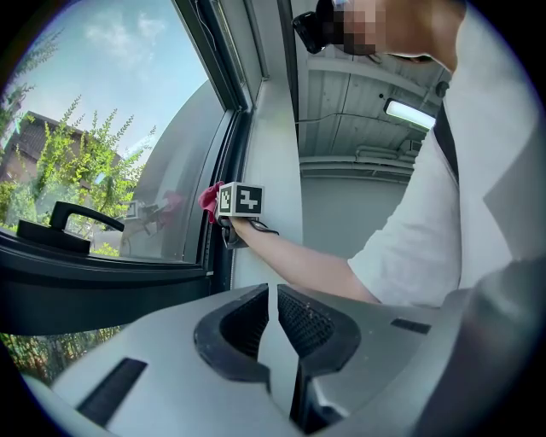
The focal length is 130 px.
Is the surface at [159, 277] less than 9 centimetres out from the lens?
No
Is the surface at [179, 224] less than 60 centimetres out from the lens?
Yes
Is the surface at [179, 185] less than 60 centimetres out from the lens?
Yes
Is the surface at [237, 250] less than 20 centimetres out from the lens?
No
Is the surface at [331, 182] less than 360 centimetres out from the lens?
Yes
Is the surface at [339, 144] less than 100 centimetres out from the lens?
No
